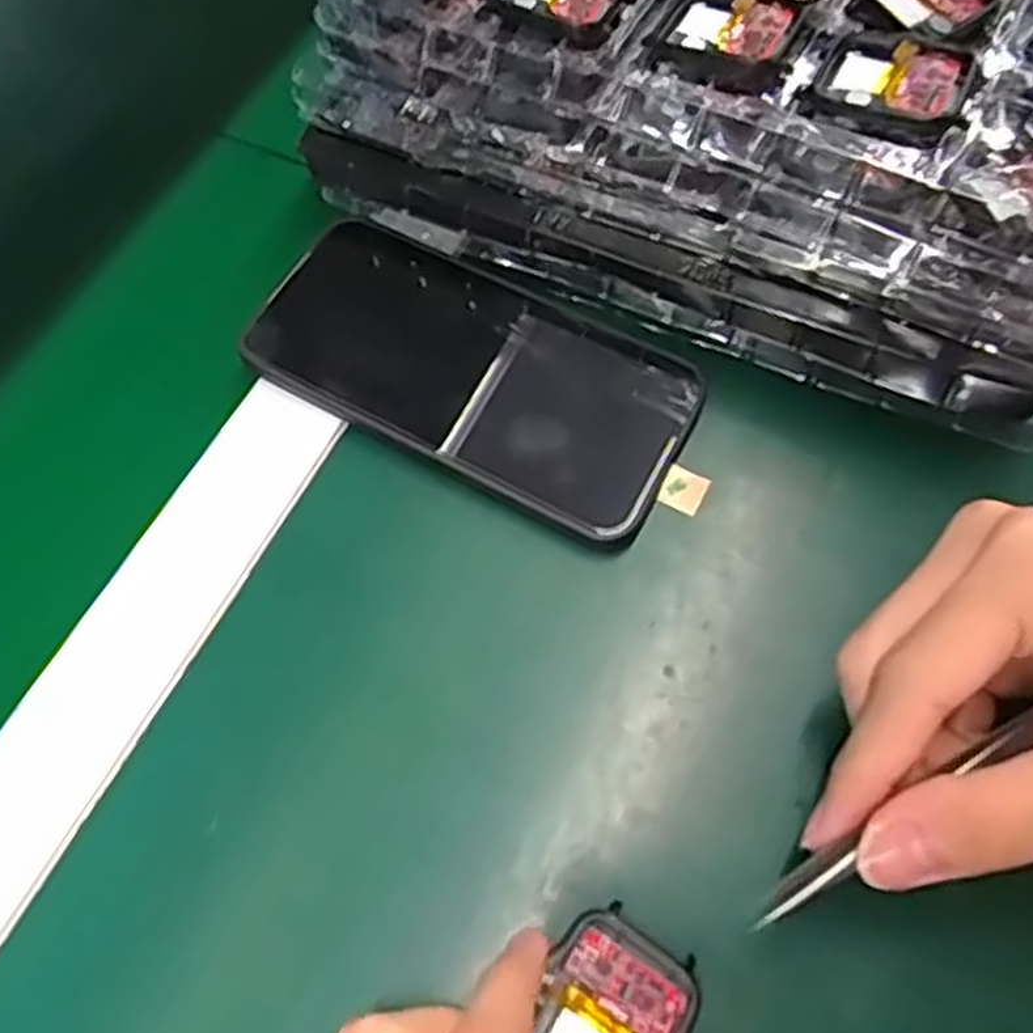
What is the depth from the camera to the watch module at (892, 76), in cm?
30.7
